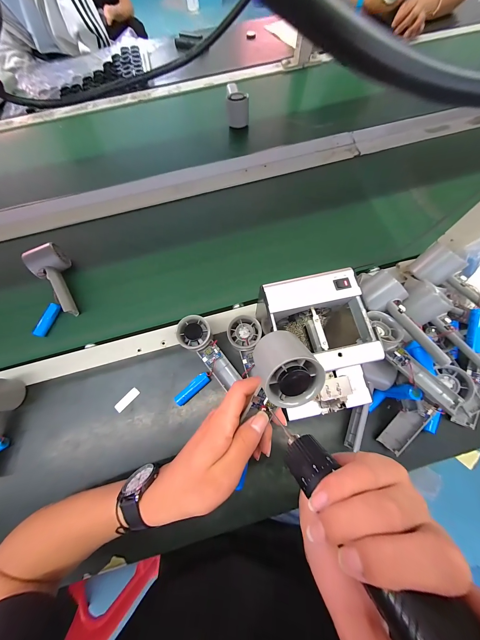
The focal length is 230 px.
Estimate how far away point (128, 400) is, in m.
0.40
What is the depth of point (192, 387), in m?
0.39
